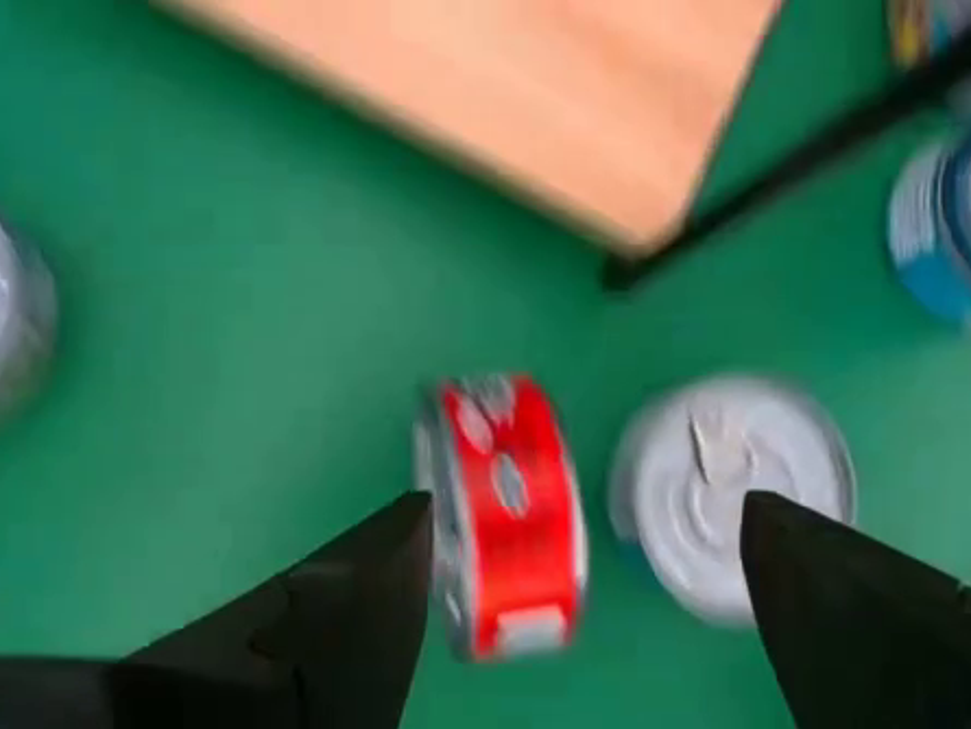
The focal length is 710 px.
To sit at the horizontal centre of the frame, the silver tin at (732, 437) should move left.
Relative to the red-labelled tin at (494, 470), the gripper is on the right.
